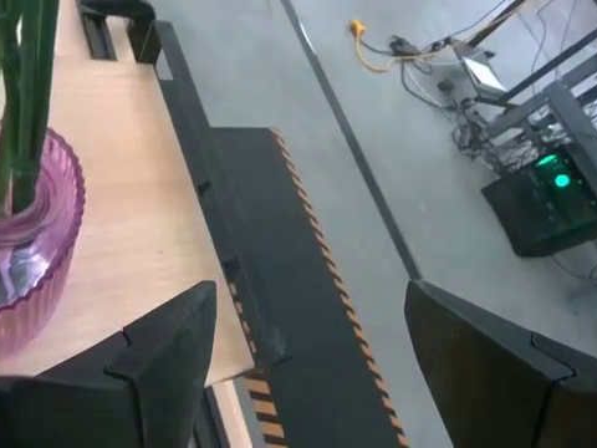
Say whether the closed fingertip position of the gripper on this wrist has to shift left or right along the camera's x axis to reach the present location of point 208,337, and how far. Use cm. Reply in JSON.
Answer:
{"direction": "left", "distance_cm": 2.5}

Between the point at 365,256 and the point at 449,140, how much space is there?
123.2cm

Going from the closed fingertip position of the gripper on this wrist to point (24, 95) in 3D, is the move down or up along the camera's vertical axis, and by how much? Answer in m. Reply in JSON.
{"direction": "up", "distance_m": 0.047}

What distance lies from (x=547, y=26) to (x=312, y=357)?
3.084m

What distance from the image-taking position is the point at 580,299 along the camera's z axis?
96.93 inches

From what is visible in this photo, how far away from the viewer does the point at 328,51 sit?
7.492 ft

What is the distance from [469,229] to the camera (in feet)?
7.338

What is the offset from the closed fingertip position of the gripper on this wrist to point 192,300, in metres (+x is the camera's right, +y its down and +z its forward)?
(-0.028, -0.002, -0.020)

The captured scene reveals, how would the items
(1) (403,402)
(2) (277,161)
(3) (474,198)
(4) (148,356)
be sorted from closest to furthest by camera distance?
(4) (148,356) < (1) (403,402) < (2) (277,161) < (3) (474,198)

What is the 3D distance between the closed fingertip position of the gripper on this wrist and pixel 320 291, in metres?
1.413

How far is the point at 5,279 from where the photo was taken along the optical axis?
10.7 centimetres

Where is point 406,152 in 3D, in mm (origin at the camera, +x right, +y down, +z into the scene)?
(583, -390, 2245)

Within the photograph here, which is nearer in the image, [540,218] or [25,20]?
[25,20]

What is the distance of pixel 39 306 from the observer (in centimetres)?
12.7

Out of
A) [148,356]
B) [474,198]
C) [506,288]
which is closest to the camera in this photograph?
[148,356]

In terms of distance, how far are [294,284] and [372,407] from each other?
500 millimetres

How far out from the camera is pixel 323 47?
7.479 ft

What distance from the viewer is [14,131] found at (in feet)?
0.291

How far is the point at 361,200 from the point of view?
1.885 meters

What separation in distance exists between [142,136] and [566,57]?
301.4 centimetres

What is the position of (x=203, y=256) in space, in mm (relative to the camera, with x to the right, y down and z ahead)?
(-52, 18, 215)

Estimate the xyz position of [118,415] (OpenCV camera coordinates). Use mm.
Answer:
(-24, 26, 52)

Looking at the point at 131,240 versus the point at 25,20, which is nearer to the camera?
the point at 25,20

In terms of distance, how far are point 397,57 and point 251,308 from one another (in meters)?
2.790

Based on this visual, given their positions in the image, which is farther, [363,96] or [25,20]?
[363,96]

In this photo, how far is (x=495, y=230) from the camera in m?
2.363

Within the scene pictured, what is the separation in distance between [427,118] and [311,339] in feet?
5.567
